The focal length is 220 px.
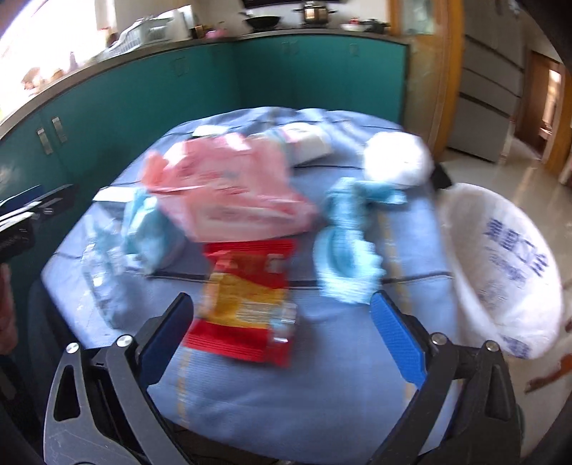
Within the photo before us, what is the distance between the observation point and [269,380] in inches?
4.59

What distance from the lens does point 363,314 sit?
14.2 centimetres

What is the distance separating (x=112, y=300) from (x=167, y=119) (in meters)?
0.968

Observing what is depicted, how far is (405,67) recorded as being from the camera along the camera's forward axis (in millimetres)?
1080

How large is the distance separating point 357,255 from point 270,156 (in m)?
0.104

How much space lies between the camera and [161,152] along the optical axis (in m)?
0.369

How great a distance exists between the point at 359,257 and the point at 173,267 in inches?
6.25

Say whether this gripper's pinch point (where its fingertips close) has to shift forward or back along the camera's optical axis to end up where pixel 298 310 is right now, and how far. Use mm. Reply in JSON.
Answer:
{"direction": "forward", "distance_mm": 20}

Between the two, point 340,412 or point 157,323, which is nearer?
point 157,323

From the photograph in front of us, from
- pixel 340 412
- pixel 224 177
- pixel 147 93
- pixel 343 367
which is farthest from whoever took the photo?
pixel 147 93

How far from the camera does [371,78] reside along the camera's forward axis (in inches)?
48.50

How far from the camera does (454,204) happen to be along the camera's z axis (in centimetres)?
22.9

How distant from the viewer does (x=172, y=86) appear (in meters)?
0.791

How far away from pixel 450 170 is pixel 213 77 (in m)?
1.676

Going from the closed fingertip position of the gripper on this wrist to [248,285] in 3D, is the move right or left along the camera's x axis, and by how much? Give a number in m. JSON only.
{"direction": "left", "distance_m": 0.024}

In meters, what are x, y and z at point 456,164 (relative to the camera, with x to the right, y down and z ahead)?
(1.271, -0.501, 1.189)

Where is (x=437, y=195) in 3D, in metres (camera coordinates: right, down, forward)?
(0.208, -0.050, 0.242)

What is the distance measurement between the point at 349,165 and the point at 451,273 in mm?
181

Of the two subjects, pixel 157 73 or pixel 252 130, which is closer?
pixel 252 130

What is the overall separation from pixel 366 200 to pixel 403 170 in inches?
2.01

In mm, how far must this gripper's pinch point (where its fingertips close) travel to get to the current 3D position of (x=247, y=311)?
27

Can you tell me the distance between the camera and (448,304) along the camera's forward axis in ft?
0.439

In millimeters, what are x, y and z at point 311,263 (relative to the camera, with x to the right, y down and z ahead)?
(23, 25, 175)

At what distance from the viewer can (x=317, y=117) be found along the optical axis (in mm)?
386

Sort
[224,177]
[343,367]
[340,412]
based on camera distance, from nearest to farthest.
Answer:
[340,412] < [343,367] < [224,177]

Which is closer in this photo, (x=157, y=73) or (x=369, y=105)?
(x=157, y=73)

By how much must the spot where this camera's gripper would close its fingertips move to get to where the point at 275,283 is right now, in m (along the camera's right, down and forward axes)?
(-0.007, -0.001, 0.023)
